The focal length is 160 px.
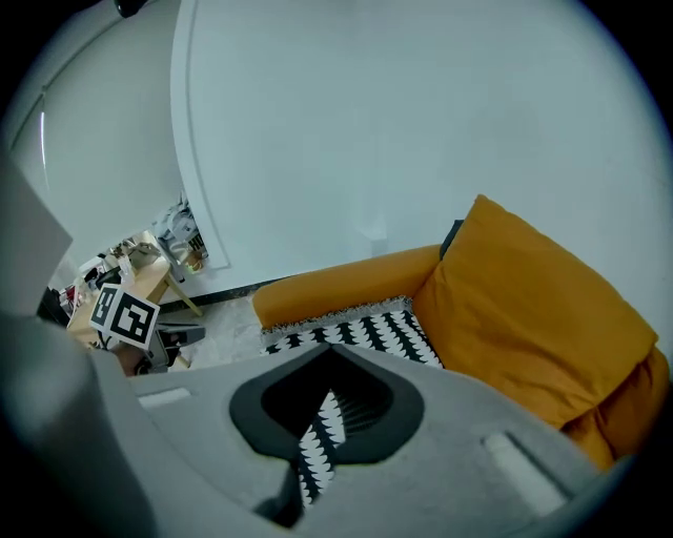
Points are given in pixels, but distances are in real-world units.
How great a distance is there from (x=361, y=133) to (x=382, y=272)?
2.806ft

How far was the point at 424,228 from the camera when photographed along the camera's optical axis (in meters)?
0.76

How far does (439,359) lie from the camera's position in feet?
1.06

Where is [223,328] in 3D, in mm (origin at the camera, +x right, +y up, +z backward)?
(-696, -401, -873)

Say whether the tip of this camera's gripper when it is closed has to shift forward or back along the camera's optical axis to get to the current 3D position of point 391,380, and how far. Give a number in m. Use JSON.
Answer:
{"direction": "back", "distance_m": 0.047}

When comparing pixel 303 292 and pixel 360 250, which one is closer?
pixel 303 292

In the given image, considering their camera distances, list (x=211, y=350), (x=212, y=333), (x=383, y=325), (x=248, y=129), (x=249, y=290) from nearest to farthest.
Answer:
(x=383, y=325)
(x=248, y=129)
(x=211, y=350)
(x=212, y=333)
(x=249, y=290)

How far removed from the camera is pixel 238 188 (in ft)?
2.45

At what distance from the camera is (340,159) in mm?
820

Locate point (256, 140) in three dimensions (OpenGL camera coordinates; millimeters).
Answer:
(-388, 647, -647)

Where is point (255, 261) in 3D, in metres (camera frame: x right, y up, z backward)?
(-0.507, 0.033, -0.994)

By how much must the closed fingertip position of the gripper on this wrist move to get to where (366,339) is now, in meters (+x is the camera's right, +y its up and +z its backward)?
(0.096, -0.138, -0.279)

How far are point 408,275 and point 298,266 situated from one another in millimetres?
822

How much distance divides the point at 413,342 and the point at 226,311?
113.7cm

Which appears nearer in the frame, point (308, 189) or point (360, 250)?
point (308, 189)

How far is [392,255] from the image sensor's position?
18.96 inches

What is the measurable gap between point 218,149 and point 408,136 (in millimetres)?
936

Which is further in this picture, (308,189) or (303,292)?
(308,189)

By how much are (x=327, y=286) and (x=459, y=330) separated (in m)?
0.33

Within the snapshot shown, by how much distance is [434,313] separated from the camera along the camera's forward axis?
1.220 feet

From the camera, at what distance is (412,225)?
0.78m

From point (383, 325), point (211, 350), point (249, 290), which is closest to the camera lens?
point (383, 325)

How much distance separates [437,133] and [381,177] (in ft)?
1.21

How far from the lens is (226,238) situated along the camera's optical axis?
86.0cm

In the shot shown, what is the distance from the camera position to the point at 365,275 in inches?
16.48

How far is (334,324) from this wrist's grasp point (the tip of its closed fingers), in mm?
322

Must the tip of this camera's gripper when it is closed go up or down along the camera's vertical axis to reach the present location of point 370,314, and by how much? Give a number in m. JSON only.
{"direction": "down", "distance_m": 0.082}
